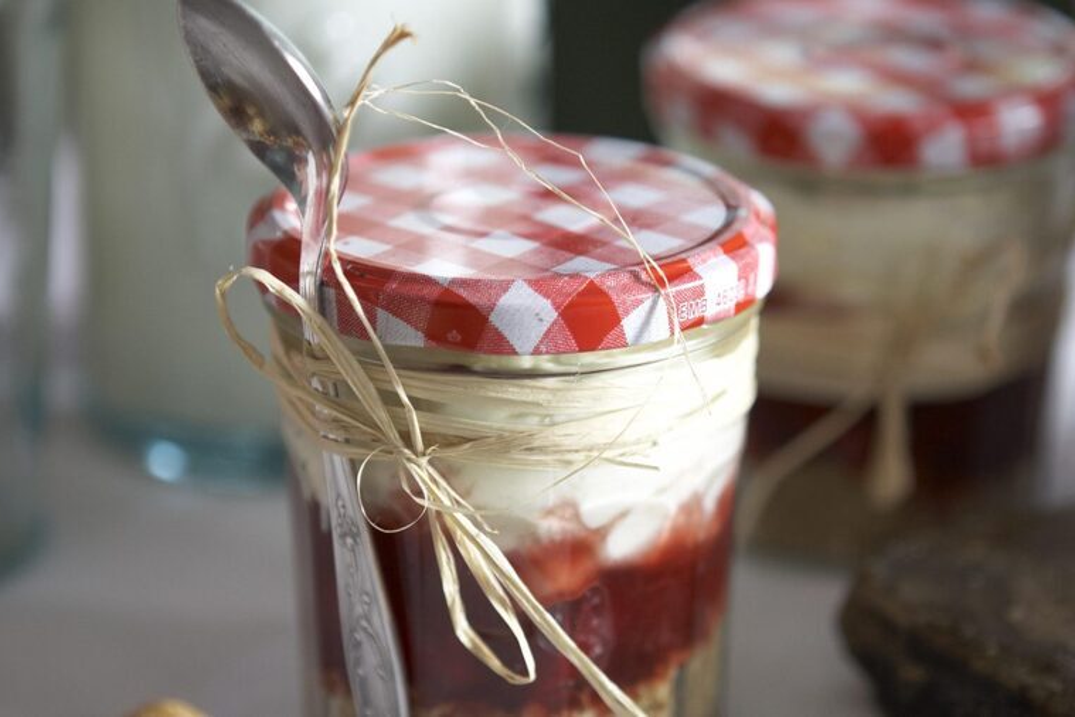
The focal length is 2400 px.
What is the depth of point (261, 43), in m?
0.356
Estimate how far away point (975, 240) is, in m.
0.462
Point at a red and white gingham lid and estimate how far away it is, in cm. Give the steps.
Location: (530, 247)
Edges: (249, 243), (772, 247)
Size in pixels = sqrt((772 - 249)^2 + (247 - 243)^2) = 523 px
True size ≈ 8.2 cm
Distance from the camera = focal length * true size / size in pixels = 2400 * 8.2 / 523 = 37.6 cm
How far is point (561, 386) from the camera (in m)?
0.363
